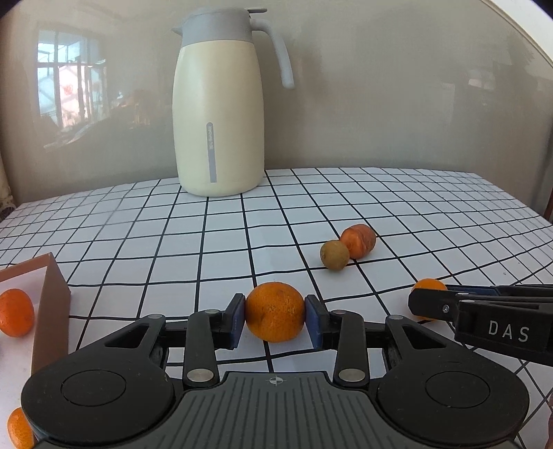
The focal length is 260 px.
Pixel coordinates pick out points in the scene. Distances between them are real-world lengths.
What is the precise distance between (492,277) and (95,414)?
314mm

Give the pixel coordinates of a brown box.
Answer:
(52,301)

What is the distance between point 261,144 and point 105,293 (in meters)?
0.276

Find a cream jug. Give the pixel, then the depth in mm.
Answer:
[219,113], 285 mm

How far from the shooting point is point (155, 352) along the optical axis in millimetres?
72

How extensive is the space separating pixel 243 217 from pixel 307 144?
0.242 metres

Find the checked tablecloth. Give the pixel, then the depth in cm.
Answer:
[207, 242], 25.5 cm

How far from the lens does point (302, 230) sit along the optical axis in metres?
0.274

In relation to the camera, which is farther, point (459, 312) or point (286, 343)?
point (286, 343)

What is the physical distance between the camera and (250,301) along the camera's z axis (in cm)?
14.0

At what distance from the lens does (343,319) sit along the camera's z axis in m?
0.094

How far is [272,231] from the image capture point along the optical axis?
0.274 meters

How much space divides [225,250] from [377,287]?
0.141 meters

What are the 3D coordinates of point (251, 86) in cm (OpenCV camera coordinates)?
(-3.2, -19.8, 29.3)

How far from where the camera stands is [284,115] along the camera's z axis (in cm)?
42.5

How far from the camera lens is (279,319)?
131 mm

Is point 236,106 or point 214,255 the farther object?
point 236,106

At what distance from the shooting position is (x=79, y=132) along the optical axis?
359 millimetres

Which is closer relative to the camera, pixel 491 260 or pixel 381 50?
pixel 491 260

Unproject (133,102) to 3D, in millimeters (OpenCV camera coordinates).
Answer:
(-254, -244, 361)

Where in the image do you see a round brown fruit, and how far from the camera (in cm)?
(335, 254), 20.9 cm
